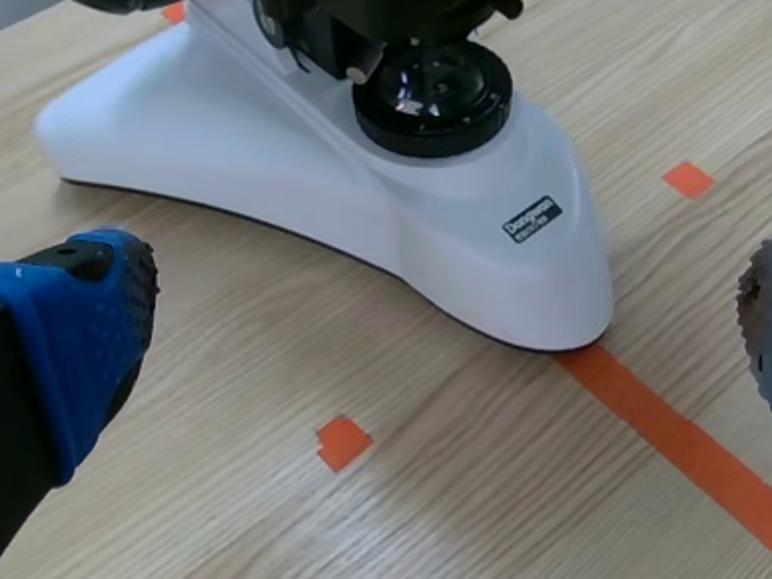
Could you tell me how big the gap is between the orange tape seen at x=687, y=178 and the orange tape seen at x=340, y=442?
about 7.7 inches
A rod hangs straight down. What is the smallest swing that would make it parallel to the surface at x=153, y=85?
about 68°
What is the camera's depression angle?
about 53°
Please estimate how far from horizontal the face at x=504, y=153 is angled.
about 39°
